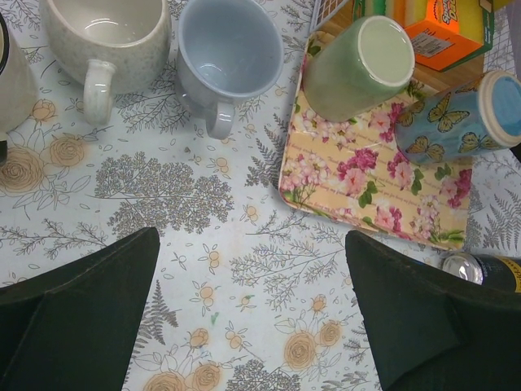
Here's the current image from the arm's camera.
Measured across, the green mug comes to 3 in.
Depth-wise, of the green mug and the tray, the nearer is the green mug.
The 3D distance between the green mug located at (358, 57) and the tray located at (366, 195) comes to 7 in.
